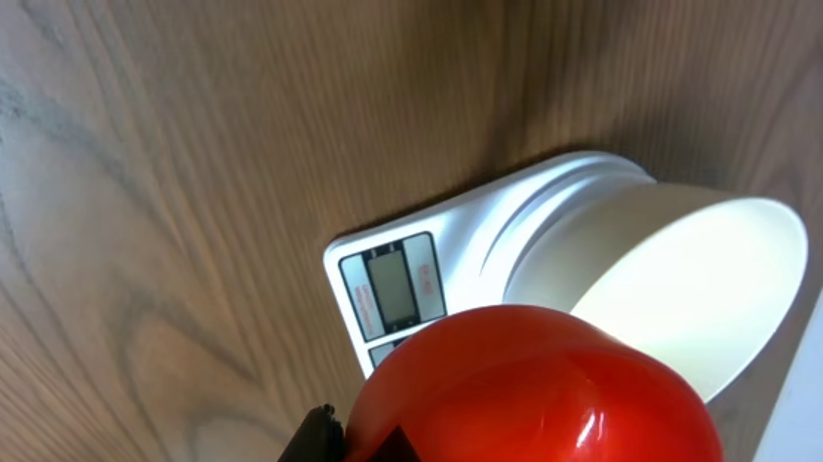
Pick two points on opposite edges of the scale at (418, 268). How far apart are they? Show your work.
Actual span ≈ 19.5 cm
Opposite edges: (342, 313), (631, 162)
Span in pixels = √((631 - 342)² + (313 - 162)²) = 326 px
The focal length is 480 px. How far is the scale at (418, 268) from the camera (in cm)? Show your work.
Distance from the camera = focal length · actual span / span in pixels = 480 · 19.5 / 326 = 28.7 cm
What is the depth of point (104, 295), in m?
0.251
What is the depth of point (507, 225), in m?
0.279
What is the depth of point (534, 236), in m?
0.268
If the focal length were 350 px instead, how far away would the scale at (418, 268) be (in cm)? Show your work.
Distance from the camera = focal length · actual span / span in pixels = 350 · 19.5 / 326 = 20.9 cm
